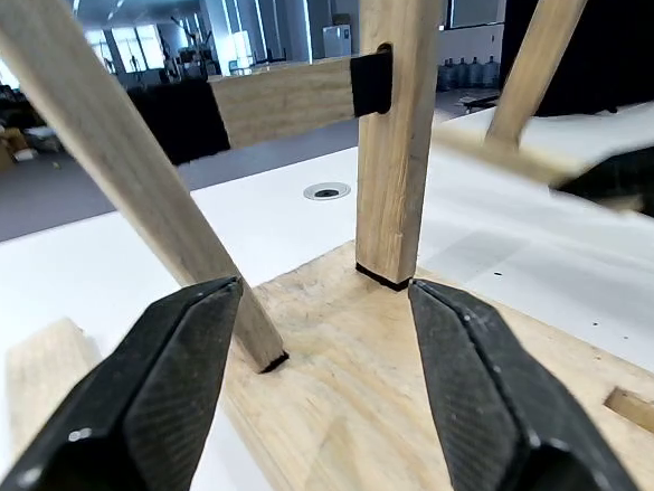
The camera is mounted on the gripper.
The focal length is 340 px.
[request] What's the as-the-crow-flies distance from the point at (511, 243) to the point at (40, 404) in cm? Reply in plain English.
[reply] About 32.1 cm.
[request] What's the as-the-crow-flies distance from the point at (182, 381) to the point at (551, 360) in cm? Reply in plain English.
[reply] About 15.2 cm.
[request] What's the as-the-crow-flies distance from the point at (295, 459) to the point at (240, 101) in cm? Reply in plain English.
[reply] About 13.0 cm.
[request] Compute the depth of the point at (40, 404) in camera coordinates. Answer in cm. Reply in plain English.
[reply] The depth is 15.5 cm.
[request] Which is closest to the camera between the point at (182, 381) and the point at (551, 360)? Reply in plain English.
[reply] The point at (182, 381) is nearer the lens.
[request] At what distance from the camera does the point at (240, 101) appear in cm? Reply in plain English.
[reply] Roughly 12.5 cm.
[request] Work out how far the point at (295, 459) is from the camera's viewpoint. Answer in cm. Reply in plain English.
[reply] Its depth is about 11.7 cm.
